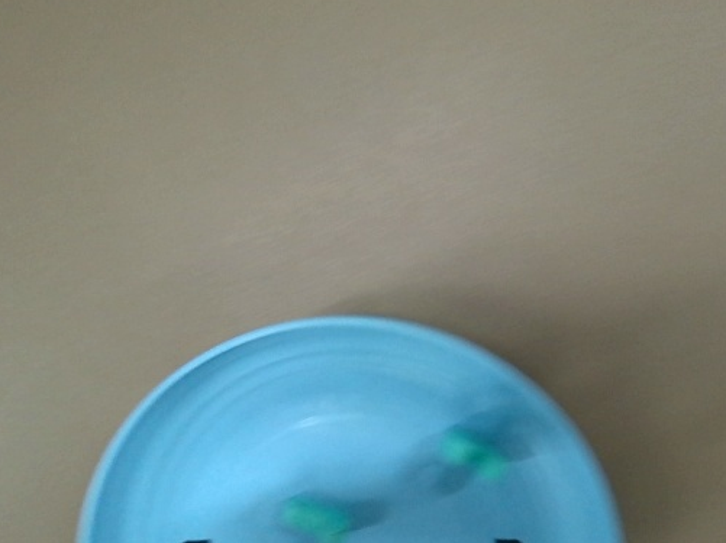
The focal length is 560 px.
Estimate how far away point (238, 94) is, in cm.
20.9
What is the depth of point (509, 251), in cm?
21.2
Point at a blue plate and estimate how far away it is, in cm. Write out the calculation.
Location: (328, 413)
Edge pixels: (86, 502), (612, 502)
Apparent size = 612 - 86 = 526 px
Real size ≈ 18.6 cm
Distance from the camera = focal length × real size / apparent size = 560 × 18.6 / 526 = 19.8 cm
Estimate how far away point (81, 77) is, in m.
0.21
